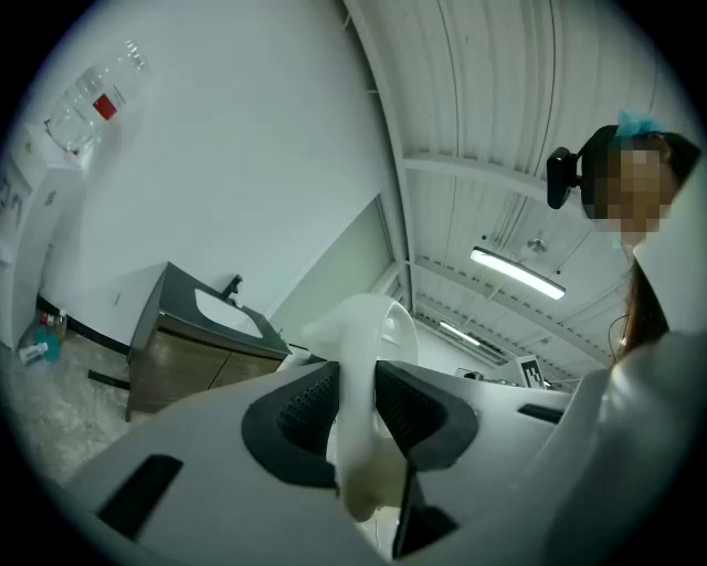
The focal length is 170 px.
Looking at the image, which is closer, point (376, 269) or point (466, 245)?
point (466, 245)

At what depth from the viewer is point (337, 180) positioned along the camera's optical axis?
1.22 metres

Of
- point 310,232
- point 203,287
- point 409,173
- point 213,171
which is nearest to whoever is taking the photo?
point 213,171

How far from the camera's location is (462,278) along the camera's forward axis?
2562mm

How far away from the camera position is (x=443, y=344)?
4598mm

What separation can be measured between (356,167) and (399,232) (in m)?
1.29

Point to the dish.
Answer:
[365,365]

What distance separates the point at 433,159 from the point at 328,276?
1629 millimetres

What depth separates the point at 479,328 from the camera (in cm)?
349.3

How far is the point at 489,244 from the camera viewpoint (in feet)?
5.72

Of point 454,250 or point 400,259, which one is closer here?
point 454,250

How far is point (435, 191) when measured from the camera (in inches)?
66.79

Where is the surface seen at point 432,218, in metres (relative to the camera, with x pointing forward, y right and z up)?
(2.065, 1.056, 0.859)

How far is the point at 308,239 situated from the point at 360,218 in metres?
0.86

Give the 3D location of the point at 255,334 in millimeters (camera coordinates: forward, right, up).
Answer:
(849, -564, -302)

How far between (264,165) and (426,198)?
71.45 inches

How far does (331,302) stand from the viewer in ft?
7.01

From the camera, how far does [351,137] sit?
3.631 ft
